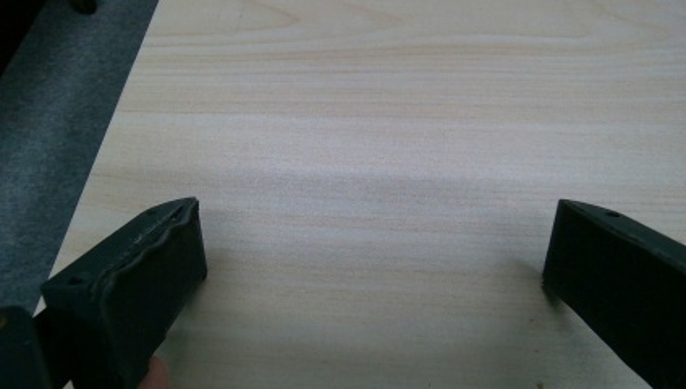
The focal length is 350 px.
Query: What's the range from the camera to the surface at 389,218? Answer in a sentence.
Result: That's 12.0 centimeters.
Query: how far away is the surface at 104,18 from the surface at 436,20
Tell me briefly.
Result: Around 136.3 centimeters, point to point.
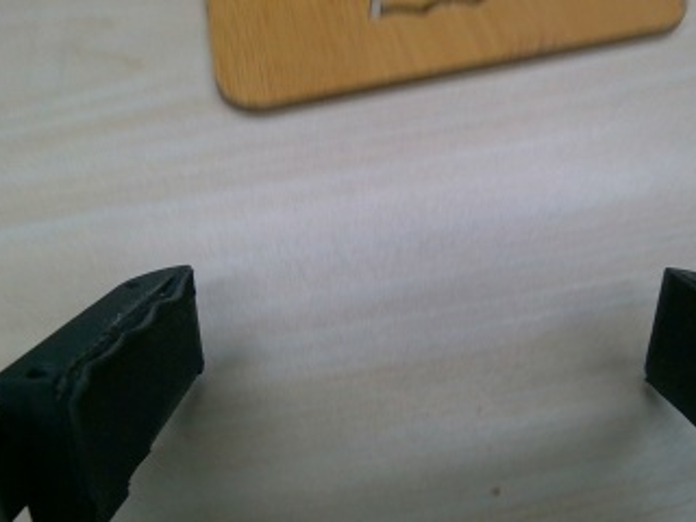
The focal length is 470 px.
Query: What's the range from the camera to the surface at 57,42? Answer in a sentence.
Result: That's 16.3 centimeters.
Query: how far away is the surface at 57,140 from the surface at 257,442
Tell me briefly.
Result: Around 11.1 centimeters, point to point.
